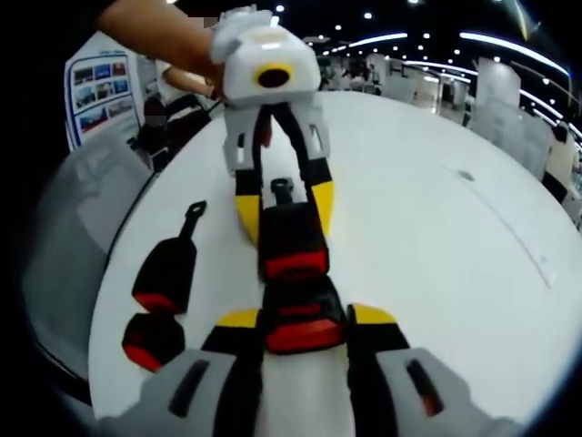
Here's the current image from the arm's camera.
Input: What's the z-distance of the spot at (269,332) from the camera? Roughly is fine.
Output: That's 9 cm.
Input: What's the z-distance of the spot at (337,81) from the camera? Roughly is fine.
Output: That's 408 cm.
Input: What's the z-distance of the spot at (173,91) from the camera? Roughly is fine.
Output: That's 71 cm.
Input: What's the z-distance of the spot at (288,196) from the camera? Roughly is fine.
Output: That's 22 cm.
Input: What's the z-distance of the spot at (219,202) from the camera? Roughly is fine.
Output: That's 24 cm.
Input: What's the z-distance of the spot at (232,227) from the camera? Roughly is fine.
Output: That's 20 cm.
